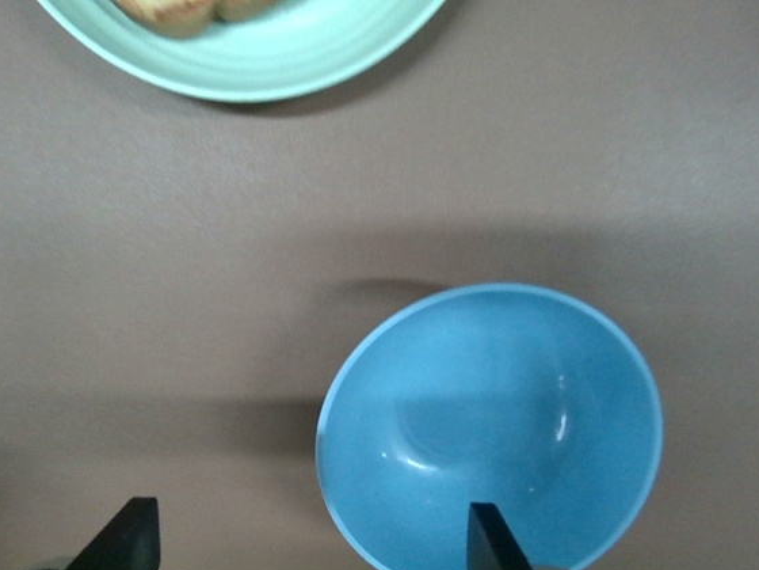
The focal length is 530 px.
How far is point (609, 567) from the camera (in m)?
0.28
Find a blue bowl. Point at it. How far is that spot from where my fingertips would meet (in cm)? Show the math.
Where the fingertips would meet: pixel (314, 530), depth ~ 16.4 cm
Blue bowl: pixel (503, 394), depth ~ 25.4 cm
Ahead = object depth - fingertip depth = 25.4 - 16.4 = 9.0 cm
Right of the fingertips ~ 8.6 cm
Down from the fingertips ~ -3.2 cm
Distance = sqrt(ahead**2 + right**2 + down**2) = sqrt(9.0**2 + 8.6**2 + (-3.2)**2) = 12.9 cm
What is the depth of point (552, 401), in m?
0.25
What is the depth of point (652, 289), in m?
0.25
